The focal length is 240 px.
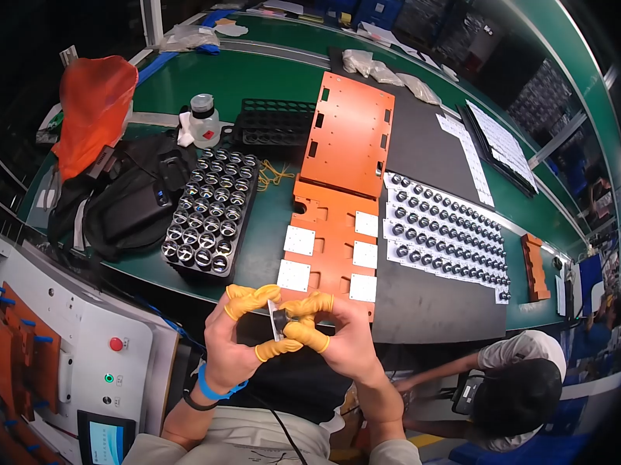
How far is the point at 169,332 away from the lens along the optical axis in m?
0.47

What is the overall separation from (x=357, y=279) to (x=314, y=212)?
0.456 ft

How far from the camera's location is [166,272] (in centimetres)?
34.6

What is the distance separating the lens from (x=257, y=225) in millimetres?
425

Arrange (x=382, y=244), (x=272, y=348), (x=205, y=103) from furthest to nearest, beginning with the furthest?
(x=382, y=244), (x=205, y=103), (x=272, y=348)

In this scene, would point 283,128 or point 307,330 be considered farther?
point 283,128

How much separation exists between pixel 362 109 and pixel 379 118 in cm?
4.0

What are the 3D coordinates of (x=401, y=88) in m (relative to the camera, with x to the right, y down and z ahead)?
(0.362, -0.543, 0.743)

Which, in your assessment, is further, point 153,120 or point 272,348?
point 153,120

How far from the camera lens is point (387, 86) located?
71.9 cm

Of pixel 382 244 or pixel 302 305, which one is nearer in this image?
pixel 302 305

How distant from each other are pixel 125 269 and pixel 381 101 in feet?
1.93

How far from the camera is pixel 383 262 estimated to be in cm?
45.0

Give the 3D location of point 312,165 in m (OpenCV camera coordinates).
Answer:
(0.005, -0.122, 0.421)

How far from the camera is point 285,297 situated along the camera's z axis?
0.35 m

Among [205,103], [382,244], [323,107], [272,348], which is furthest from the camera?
[382,244]

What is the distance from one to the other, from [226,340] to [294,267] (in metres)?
0.18

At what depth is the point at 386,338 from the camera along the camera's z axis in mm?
395

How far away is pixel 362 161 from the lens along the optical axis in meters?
0.44

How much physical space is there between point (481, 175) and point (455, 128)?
8.32 inches

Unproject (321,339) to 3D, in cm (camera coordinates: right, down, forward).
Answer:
(1.3, 10.8, 22.3)

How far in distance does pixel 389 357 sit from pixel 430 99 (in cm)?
105.4

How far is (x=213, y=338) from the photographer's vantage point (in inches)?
8.16
